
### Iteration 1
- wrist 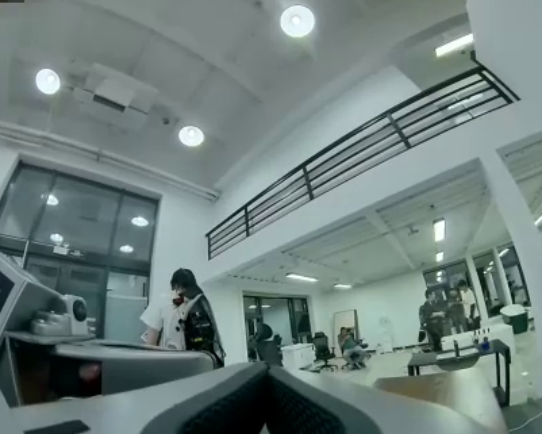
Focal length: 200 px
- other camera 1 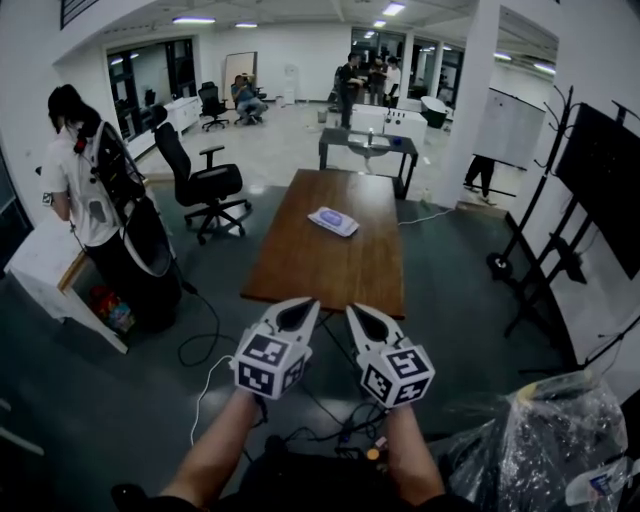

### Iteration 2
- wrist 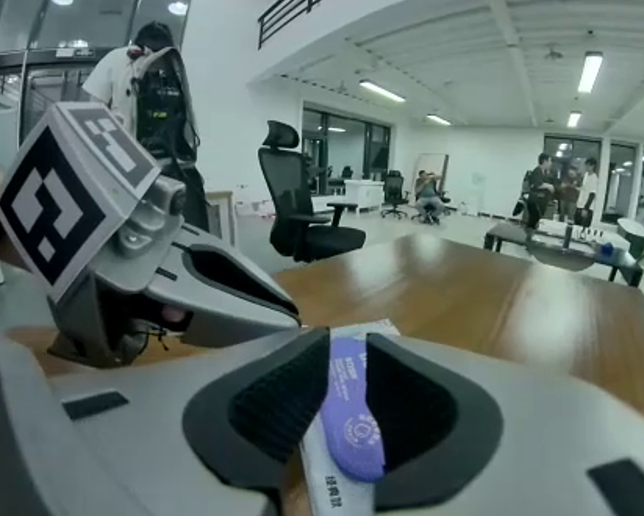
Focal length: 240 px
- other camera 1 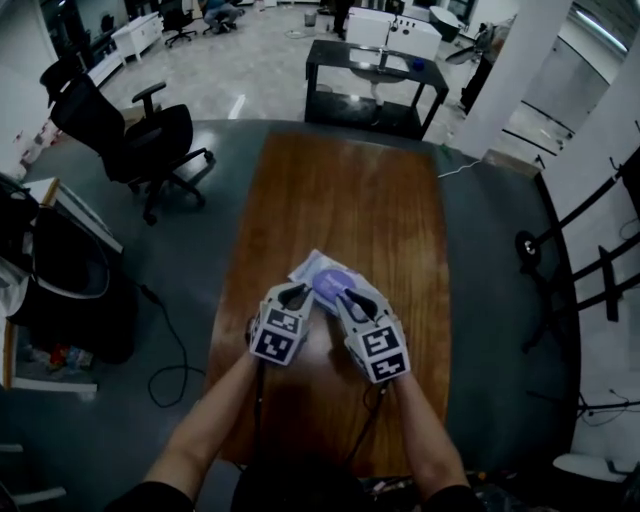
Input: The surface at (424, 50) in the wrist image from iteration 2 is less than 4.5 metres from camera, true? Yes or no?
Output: yes
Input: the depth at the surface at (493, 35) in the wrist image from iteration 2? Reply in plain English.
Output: It's about 1.41 metres away.
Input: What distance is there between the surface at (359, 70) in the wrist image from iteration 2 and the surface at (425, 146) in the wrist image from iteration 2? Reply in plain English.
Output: 3.23 metres or so.
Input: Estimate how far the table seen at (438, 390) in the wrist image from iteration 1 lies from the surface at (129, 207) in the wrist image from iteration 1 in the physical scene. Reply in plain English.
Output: I get 5.64 metres.
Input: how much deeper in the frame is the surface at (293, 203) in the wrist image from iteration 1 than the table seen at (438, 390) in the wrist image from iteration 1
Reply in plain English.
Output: Just about 2.88 metres.
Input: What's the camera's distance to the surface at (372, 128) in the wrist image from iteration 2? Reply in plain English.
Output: Roughly 5.20 metres.
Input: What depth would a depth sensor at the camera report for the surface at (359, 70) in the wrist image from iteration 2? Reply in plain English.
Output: The camera is 3.05 metres from the surface at (359, 70) in the wrist image from iteration 2.
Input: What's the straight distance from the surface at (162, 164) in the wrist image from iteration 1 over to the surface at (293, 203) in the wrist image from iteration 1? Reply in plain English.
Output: About 3.53 metres apart.
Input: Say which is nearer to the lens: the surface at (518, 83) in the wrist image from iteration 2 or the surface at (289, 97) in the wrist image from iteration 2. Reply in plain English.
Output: Closer: the surface at (518, 83) in the wrist image from iteration 2
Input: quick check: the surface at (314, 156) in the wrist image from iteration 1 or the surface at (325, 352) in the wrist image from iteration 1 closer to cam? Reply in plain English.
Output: The surface at (314, 156) in the wrist image from iteration 1 sits closer.
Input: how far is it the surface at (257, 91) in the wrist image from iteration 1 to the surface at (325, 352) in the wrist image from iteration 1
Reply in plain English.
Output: Somewhere around 6.74 metres.
